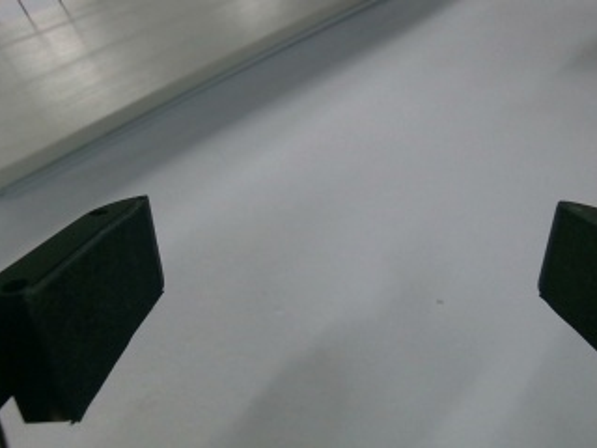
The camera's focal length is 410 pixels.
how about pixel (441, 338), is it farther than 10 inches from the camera No
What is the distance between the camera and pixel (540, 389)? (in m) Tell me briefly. Along the camera's viewing axis, pixel (540, 389) is 0.138 meters out.
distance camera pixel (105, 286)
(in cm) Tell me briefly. Along the camera's viewing axis, pixel (105, 286) is 7.7 centimeters out.
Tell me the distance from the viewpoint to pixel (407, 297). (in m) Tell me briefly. The camera sees pixel (407, 297) at a depth of 0.163 meters.
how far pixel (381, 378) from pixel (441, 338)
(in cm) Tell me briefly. Pixel (381, 378) and pixel (441, 338) sit about 2.8 centimeters from each other.
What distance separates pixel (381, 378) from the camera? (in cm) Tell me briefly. The distance between the lens and pixel (381, 378) is 14.5 centimeters.
